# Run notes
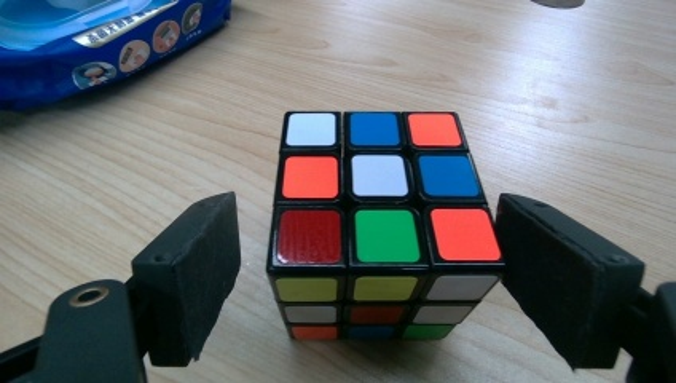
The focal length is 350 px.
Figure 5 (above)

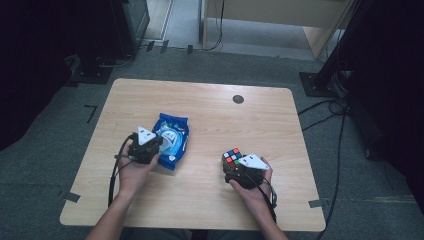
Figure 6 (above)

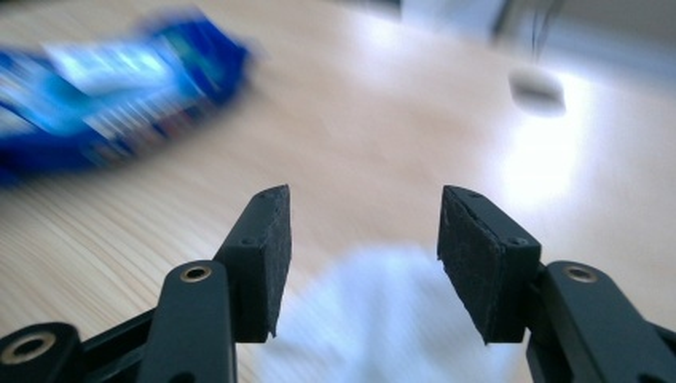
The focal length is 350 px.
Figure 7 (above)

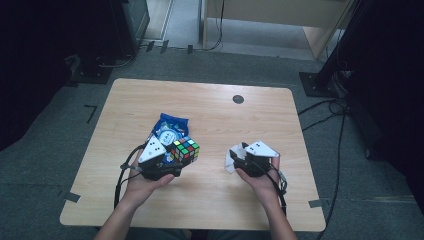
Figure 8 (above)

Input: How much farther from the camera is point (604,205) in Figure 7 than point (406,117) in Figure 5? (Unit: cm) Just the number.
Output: 13.8
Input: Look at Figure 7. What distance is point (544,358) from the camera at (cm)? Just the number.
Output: 6.4
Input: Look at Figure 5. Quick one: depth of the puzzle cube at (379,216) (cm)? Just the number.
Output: 7.5
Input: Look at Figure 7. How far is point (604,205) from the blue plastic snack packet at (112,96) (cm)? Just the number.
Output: 34.2
